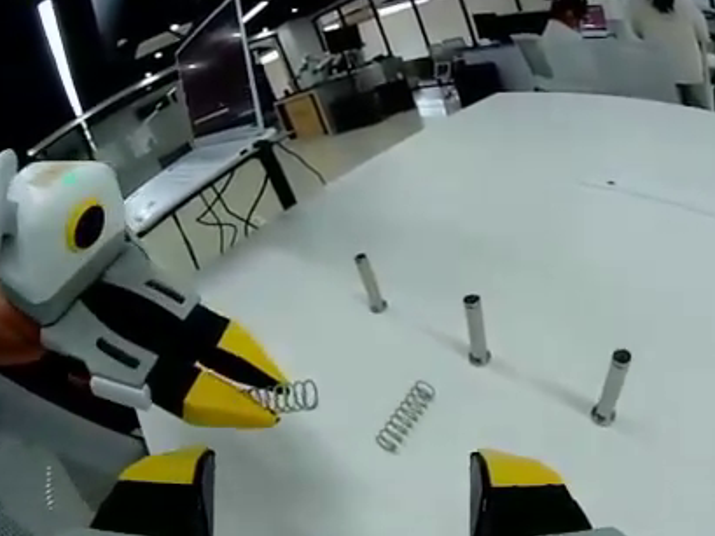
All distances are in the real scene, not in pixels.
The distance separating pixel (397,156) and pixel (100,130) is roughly 573.4 centimeters.
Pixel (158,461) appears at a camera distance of 8.3 centimeters.
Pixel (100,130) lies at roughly 439.2 centimeters from the camera.
